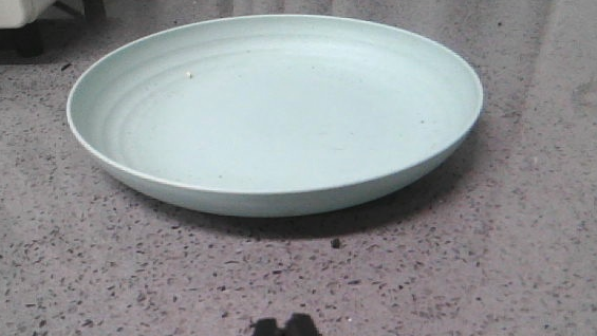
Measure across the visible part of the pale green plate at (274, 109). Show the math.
True size ≈ 18.1 cm
Opposite edges: (67, 116), (479, 116)
Apparent size = 479 - 67 = 412 px
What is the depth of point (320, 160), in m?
0.244
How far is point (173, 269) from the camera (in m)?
0.192
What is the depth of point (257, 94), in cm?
30.0
